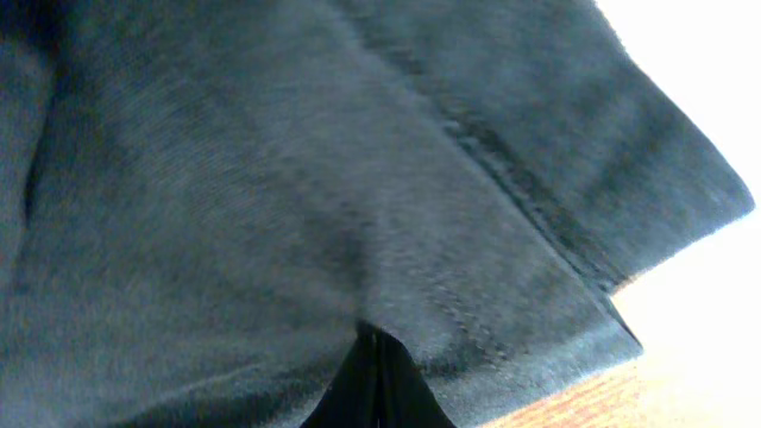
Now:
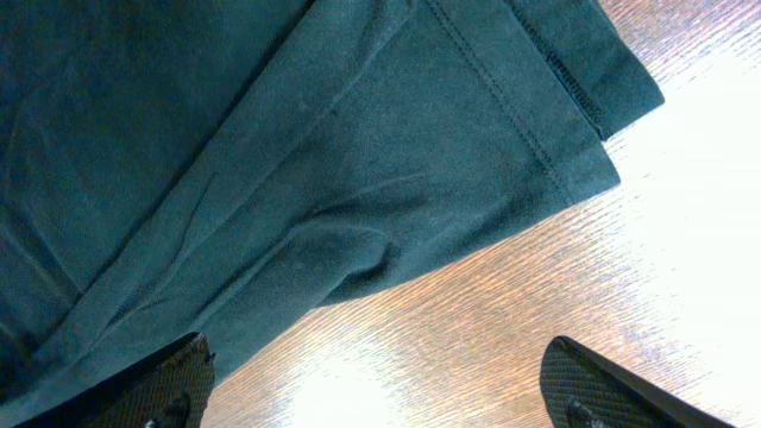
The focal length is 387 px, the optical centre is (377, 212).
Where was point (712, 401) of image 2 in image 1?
out of view
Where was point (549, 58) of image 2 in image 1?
[473, 134]
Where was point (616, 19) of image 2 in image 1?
[619, 27]
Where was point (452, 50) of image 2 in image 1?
[249, 140]
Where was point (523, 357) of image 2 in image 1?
out of view
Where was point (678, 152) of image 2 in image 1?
[750, 277]
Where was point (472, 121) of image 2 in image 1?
[336, 270]
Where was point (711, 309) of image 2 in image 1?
out of view
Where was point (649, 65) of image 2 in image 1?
[698, 124]
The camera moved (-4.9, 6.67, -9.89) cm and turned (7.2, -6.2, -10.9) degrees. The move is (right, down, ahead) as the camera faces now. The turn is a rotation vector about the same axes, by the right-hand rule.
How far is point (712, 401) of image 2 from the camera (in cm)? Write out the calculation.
Match in image 1: out of view, so can't triangulate
Depth ≈ 20.3 cm
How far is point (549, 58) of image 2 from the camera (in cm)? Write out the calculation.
Match in image 1: (473, 134)
Lens distortion: small
With the camera's turn undone = (473, 134) rotated by (-7.2, 6.2, 10.9) degrees = (526, 205)
Parallax in y = 205 - 58 = 147 px
Pixels from centre = 205 - 212 = -7 px
Depth = (focal length * move down - pixels from centre * move ahead) / parallax = (387 * 6.67 - (-7) * (-9.89)) / 147 = (2581.29 - 69.23) / 147 = 2512.06 / 147 = 17.1 cm
